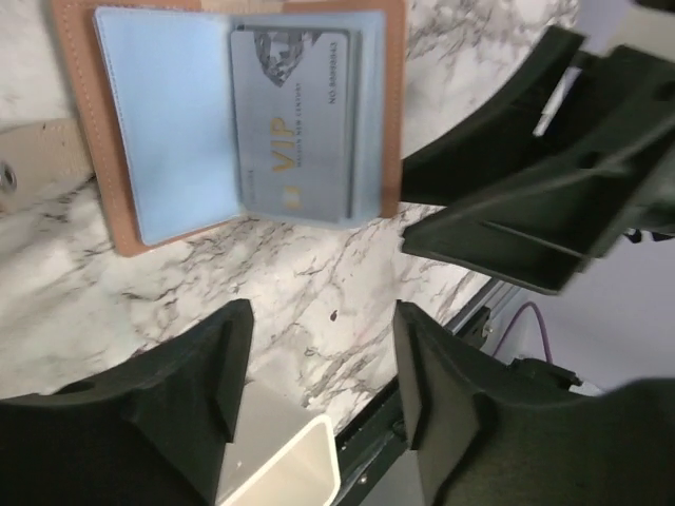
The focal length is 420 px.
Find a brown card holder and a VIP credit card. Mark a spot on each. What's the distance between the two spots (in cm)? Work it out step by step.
Brown card holder: pixel (92, 115), depth ≈ 16.0 cm
VIP credit card: pixel (289, 71), depth ≈ 17.5 cm
Offset in the image plane ≈ 7.9 cm
Depth offset = 17.5 - 16.0 = 1.5 cm
Straight-line distance = √(offset in the image plane² + depth offset²) = √(7.9² + 1.5²) = 8.0 cm
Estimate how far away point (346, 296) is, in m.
0.333
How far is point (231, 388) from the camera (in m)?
0.118
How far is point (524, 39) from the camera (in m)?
0.415
